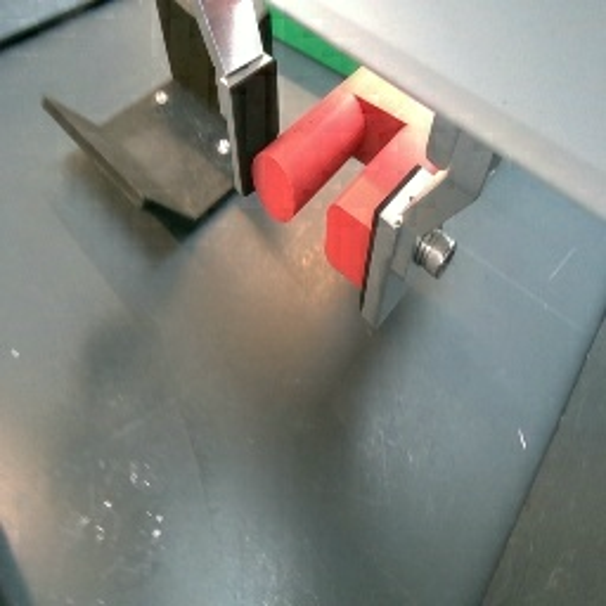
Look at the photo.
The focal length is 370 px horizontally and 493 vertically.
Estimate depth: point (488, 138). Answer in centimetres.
6.7 centimetres

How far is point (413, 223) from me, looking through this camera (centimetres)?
11.1 centimetres

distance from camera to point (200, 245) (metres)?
0.231 metres

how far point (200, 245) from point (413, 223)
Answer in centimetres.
15.4 centimetres

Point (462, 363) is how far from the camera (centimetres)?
18.9 centimetres

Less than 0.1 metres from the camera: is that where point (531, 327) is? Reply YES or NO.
NO

